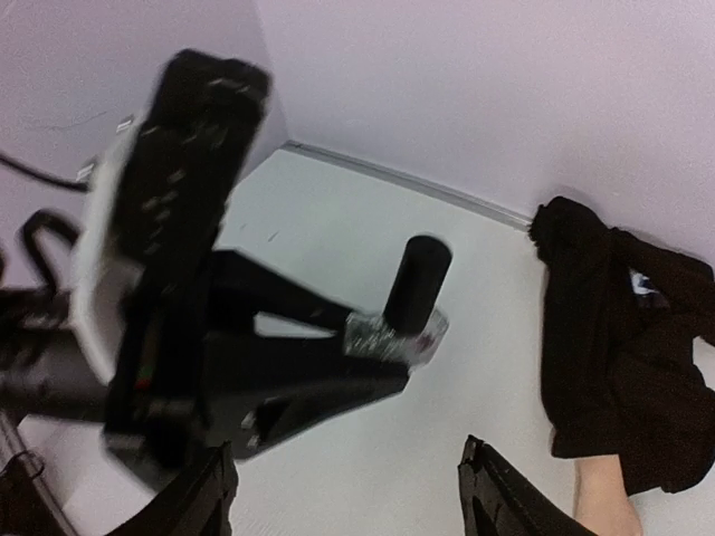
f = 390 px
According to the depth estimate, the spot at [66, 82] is 14.4 in from the camera.
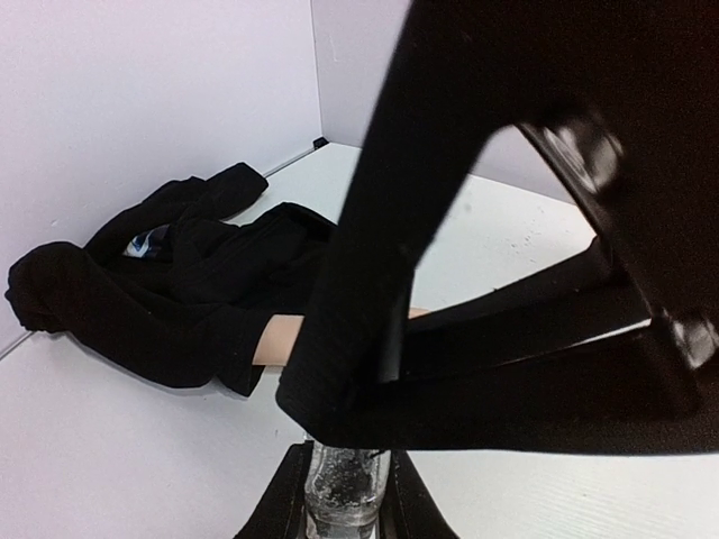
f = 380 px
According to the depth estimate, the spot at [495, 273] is 15.5 in from the camera.
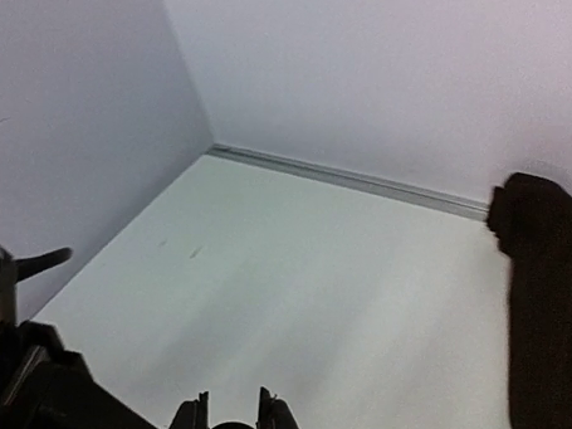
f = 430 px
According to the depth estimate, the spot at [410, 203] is 22.5 in from the camera.
